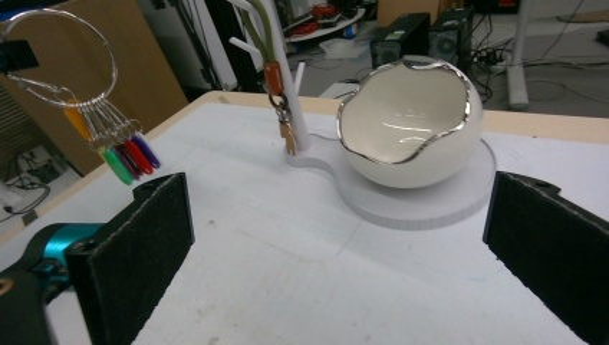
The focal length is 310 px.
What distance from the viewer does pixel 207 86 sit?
2.233 meters

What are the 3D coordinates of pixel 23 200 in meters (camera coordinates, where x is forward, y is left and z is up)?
(1.747, 1.583, -0.162)

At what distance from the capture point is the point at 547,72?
5.134ft

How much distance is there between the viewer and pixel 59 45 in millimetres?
1503

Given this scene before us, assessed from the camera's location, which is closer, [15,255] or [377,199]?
[377,199]

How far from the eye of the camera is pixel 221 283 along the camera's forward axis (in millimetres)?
302

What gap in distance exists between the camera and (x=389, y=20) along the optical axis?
2.365 metres

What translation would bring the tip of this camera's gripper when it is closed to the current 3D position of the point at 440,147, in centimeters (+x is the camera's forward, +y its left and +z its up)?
(13.8, -10.0, 2.6)

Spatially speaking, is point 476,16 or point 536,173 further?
point 476,16

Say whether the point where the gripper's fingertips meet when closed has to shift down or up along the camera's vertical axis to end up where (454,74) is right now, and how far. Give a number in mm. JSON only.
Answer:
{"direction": "up", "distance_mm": 93}

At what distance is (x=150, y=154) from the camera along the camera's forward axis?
347 millimetres

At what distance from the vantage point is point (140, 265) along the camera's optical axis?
0.222 feet

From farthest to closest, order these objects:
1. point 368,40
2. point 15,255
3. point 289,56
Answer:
point 289,56
point 368,40
point 15,255

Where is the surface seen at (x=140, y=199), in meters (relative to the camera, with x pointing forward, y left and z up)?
(0.074, 0.039, -0.007)

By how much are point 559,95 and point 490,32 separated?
0.831 m

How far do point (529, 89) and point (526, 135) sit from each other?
4.690 feet

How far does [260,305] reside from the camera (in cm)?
27.4

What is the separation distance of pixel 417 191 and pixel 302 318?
16.1 cm

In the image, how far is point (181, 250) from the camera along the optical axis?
0.281 feet

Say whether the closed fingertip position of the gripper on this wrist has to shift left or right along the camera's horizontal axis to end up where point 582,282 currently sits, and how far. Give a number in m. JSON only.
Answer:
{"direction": "right", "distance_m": 0.047}

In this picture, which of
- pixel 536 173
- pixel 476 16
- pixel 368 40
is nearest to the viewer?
pixel 536 173

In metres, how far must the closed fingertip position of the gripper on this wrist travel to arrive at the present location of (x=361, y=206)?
0.211

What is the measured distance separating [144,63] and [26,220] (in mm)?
1563

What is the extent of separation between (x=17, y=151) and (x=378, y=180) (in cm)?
261.7

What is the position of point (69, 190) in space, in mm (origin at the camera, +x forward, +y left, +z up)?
(562, 426, -34)

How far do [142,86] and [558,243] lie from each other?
2.106 m

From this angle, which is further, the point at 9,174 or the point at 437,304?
the point at 9,174
